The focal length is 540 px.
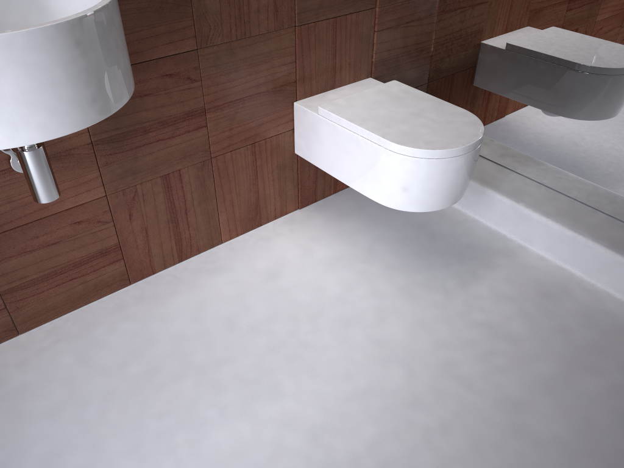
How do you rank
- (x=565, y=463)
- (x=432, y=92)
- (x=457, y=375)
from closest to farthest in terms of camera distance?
(x=565, y=463), (x=457, y=375), (x=432, y=92)

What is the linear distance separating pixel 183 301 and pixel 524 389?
937 mm

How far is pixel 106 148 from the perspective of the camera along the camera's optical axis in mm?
1357

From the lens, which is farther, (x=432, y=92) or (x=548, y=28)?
(x=432, y=92)

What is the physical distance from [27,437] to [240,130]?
0.95 m

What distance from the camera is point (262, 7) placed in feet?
4.75

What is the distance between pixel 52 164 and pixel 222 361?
0.63m

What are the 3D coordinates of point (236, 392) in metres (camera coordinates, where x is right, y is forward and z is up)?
(-0.18, 1.31, -0.38)

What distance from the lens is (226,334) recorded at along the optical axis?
1457mm

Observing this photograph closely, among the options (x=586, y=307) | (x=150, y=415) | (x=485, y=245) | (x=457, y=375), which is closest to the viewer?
(x=150, y=415)

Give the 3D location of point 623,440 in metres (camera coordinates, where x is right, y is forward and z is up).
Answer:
(0.70, 1.21, -0.46)

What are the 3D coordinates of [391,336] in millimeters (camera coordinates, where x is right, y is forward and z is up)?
(213, 1450, -275)

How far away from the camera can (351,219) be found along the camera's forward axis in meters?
1.88

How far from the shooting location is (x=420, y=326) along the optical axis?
1.48m

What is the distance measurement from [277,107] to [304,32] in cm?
23

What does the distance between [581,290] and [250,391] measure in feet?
3.32

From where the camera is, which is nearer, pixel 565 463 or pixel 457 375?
pixel 565 463

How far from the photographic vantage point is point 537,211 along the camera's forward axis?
1.70m

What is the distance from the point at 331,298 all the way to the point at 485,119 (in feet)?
2.86

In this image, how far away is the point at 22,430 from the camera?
1.23 m

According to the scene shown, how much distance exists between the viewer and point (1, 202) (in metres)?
1.25

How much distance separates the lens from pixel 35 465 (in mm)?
1159

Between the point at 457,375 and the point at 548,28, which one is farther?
the point at 548,28
